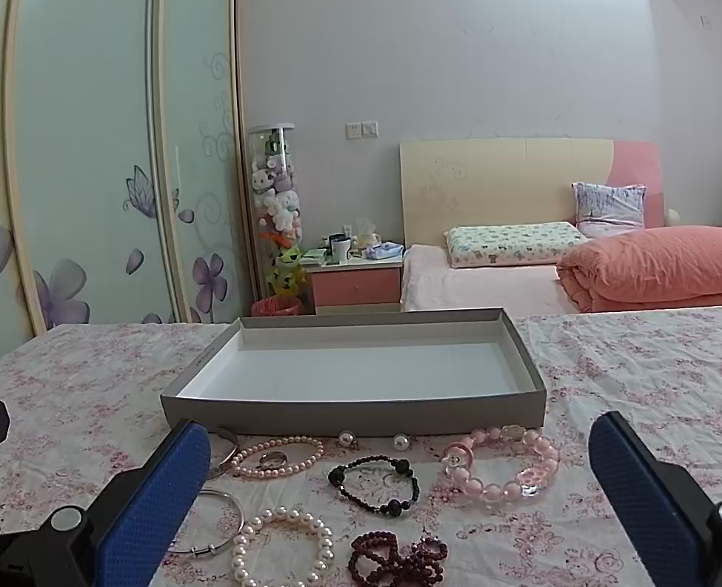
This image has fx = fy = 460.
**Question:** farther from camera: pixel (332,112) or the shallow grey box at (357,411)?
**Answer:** pixel (332,112)

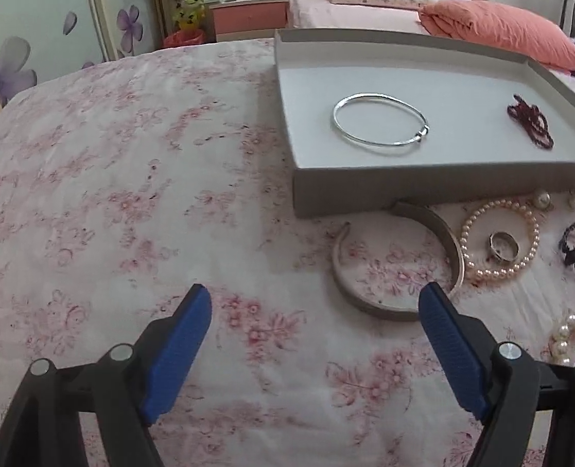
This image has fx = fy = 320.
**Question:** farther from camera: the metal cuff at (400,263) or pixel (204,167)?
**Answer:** pixel (204,167)

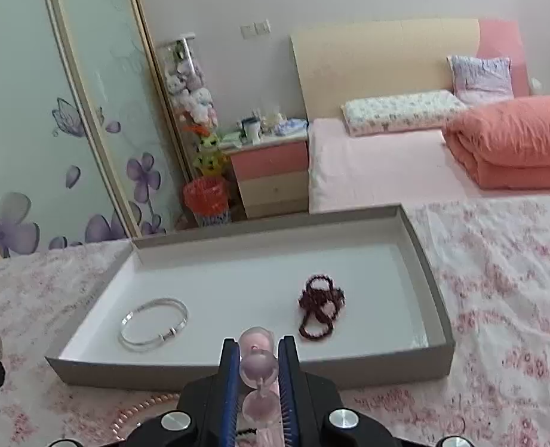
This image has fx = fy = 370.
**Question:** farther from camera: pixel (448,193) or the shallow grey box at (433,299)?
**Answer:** pixel (448,193)

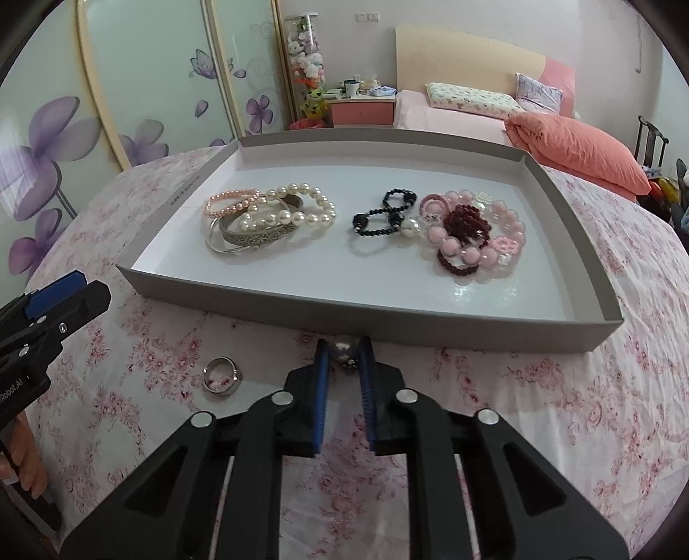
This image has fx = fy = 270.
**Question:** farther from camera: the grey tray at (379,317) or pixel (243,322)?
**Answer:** pixel (243,322)

